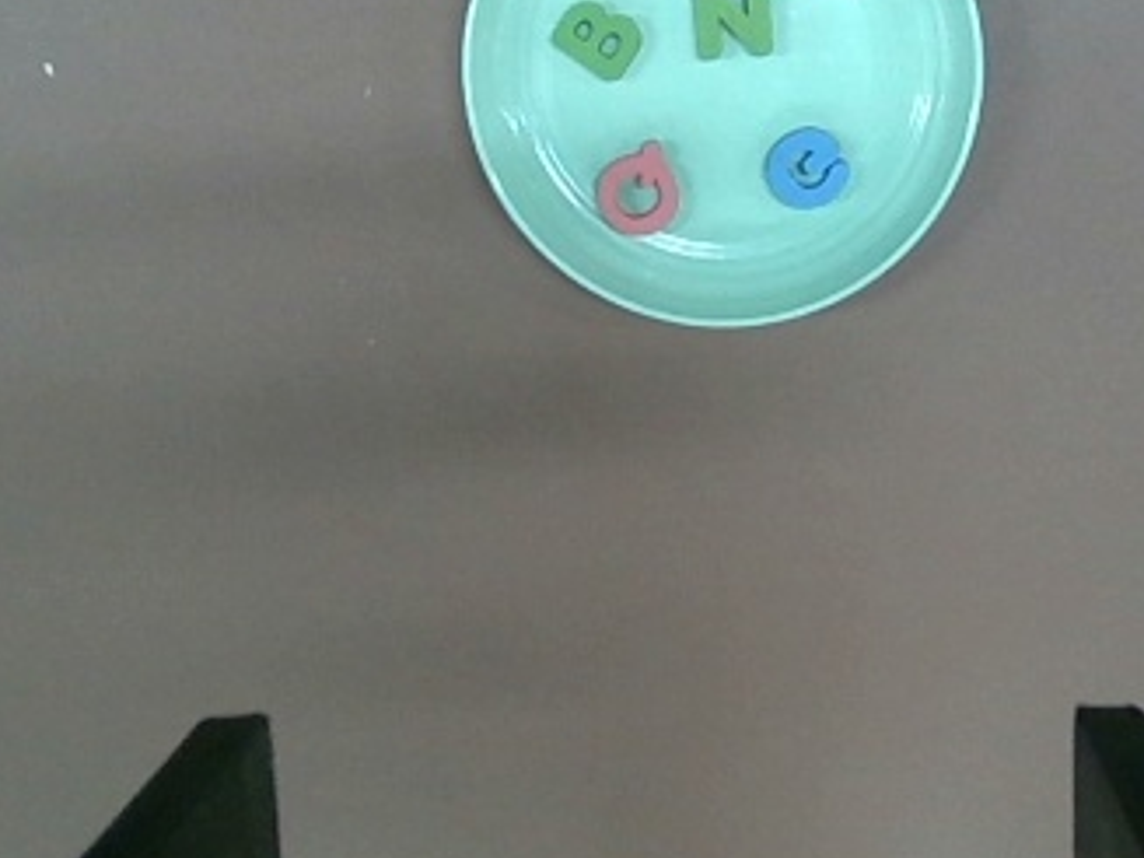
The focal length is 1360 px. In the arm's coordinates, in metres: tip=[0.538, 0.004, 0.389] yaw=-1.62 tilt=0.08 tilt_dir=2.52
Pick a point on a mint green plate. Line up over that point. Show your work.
Mint green plate: at (722, 57)
Going straight down, the gripper lands at: (768, 213)
Error right in the image ≈ -0.017 m
Error up in the image ≈ 0.062 m
Image right, in the arm's axes = (cos(yaw), sin(yaw)) = (cos(-1.62), sin(-1.62)) = (-0.049, -0.999)
Image up, in the arm's axes = (-sin(yaw), cos(yaw)) = (0.999, -0.049)
Move = error right * image right + error up * image up = -0.017 * (-0.049, -0.999) + 0.062 * (0.999, -0.049) = (0.063, 0.014) m
New position = tip + move = (0.538, 0.004) + (0.063, 0.014) = (0.601, 0.018) m
Length of the move = sqrt(0.063^2 + 0.014^2) = 0.065 m
Lined up before moving (within 0.02 m)? 0.065 >= 0.02, so no
